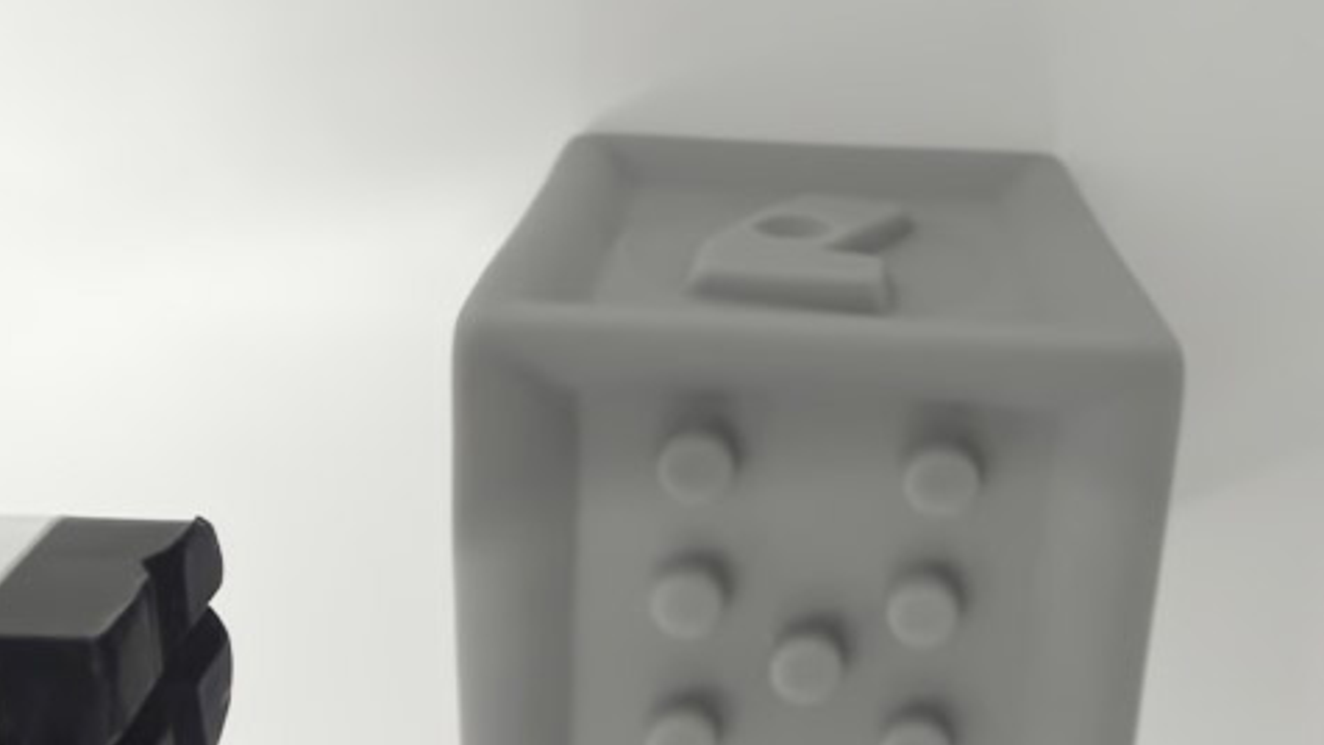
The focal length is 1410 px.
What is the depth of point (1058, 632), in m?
0.115
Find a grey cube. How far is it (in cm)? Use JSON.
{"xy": [821, 524], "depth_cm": 11.4}
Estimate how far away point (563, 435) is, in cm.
11.0
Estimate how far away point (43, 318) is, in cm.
16.2
